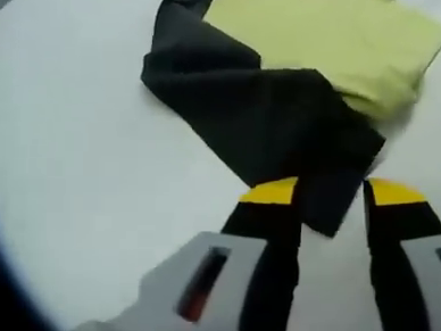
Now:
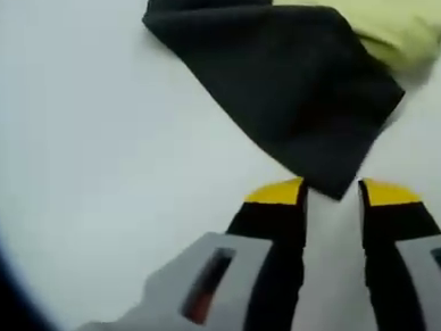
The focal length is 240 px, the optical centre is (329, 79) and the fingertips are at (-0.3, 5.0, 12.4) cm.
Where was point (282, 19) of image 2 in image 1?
[270, 83]
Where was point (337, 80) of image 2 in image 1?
[321, 135]
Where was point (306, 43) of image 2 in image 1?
[293, 105]
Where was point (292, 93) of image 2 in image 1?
[284, 148]
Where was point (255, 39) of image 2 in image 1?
[246, 102]
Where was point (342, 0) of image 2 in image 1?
[323, 57]
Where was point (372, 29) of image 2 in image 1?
[350, 85]
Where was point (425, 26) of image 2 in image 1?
[399, 75]
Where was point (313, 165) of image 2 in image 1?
[304, 209]
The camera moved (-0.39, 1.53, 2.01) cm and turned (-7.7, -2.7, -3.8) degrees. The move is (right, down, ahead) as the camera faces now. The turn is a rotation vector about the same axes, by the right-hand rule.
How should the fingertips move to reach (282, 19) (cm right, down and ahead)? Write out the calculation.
Same point in image 1: (270, 83)
Lens distortion: small
Corrected for the turn = (270, 83) rotated by (7.7, 2.7, 3.8) degrees = (282, 47)
Shift in y = 47 − 19 = 28 px
Pixels from centre = 47 − 79 = -32 px
Depth = (focal length × move down − pixels from centre × move ahead) ÷ shift = (240 × 1.53 − (-32) × 2.01) ÷ 28 = (367.2 − (-64.32)) ÷ 28 = 431.52 ÷ 28 = 15.4 cm
Right of the camera ≈ -3.1 cm
Down from the camera ≈ -4.0 cm
From the fingertips = (right, down, depth) − fingertips = (-3.1, -4.0, 15.4) − (-0.3, 5.0, 12.4) = (-2.8, -9.0, 3.0) cm
Between the fingers? no
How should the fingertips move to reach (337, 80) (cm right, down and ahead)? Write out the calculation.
Same point in image 1: (321, 135)
Lens distortion: small
Corrected for the turn = (321, 135) rotated by (7.7, 2.7, 3.8) degrees = (330, 102)
Shift in y = 102 − 80 = 22 px
Pixels from centre = 102 − 79 = 23 px
Depth = (focal length × move down − pixels from centre × move ahead) ÷ shift = (240 × 1.53 − 23 × 2.01) ÷ 22 = (367.2 − 46.23) ÷ 22 = 320.97 ÷ 22 = 14.6 cm
Right of the camera = (x − centre x) × depth ÷ focal length = (337 − 329) × 14.6 ÷ 240 = 0.5 cm
Down from the camera = (y − centre y) × depth ÷ focal length = (80 − 79) × 14.6 ÷ 240 = 0.1 cm
From the fingertips = (right, down, depth) − fingertips = (0.5, 0.1, 14.6) − (-0.3, 5.0, 12.4) = (0.8, -4.9, 2.2) cm
Between the fingers? no
